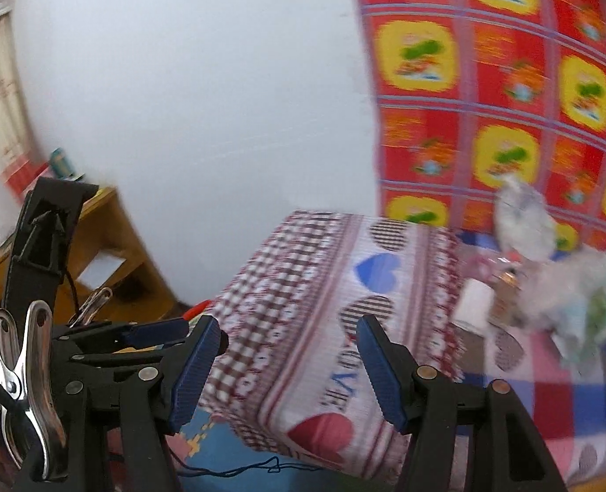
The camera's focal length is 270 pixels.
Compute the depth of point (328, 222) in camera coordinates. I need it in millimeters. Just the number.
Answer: 494
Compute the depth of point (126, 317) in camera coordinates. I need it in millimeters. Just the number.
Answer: 1362
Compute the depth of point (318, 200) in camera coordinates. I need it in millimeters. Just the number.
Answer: 546
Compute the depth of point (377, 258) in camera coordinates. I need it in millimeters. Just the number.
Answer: 403
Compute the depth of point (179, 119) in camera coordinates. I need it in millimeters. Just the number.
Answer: 561
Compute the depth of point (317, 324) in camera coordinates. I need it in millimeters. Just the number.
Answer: 320
